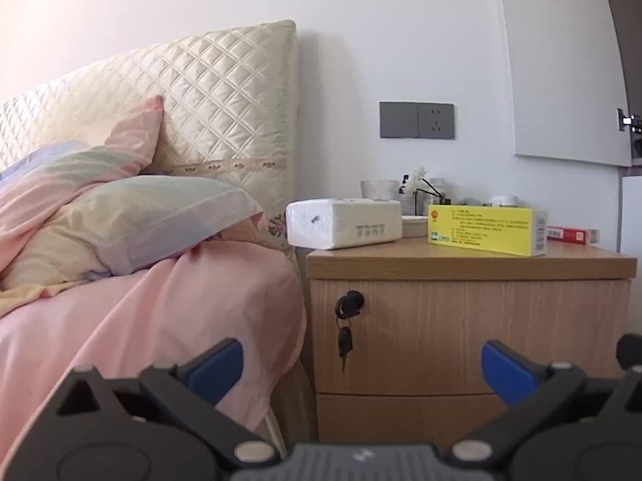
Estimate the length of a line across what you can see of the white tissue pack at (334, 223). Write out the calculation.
True size: about 15.5 cm
Opposite edges: (287, 225), (401, 221)
Size in the image = sqrt((401 - 287)^2 + (225 - 221)^2) = 114 px
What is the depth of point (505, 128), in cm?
78.1
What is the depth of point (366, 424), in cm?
42.2
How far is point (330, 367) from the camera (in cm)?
41.3
